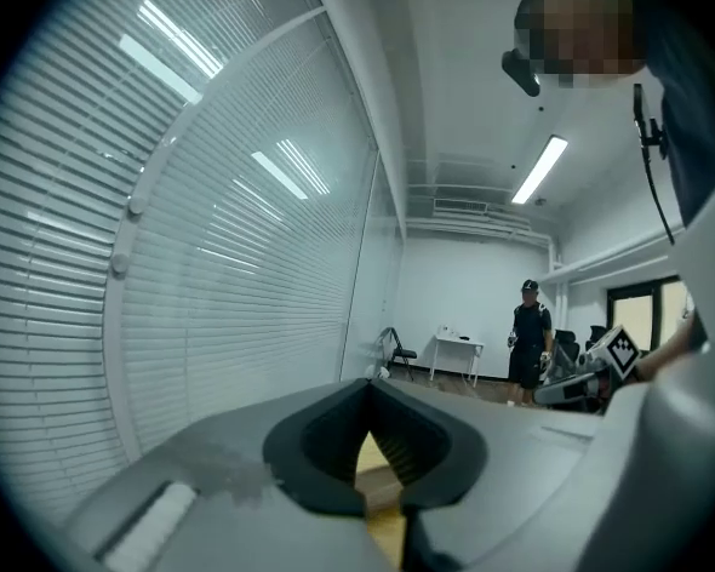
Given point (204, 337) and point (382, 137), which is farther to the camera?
point (382, 137)

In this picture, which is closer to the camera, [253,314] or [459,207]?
[253,314]

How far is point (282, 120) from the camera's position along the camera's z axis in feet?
1.450

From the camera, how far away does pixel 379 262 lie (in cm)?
175.8

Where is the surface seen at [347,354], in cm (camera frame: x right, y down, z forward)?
(-7.2, 47.4, 122.1)

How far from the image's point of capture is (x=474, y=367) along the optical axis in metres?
2.652

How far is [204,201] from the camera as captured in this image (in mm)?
310

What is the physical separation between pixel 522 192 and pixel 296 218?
266.9 cm

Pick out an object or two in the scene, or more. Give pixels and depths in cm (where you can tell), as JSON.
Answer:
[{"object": "white desk", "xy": [456, 341], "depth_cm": 264.4}, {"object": "person", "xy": [528, 342]}, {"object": "chair", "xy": [394, 349], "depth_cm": 289.2}]

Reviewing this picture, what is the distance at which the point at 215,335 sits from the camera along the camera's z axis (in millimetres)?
378

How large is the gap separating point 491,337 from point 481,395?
3.647 ft

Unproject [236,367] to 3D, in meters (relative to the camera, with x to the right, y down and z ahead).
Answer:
(-0.340, 0.230, 0.441)

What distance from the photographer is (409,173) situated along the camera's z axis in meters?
2.690

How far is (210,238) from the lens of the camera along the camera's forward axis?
0.343m

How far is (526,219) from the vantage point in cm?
237.5

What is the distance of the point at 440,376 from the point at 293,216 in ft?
10.695

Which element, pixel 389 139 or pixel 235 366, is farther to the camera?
pixel 389 139

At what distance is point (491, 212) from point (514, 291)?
58.40 inches
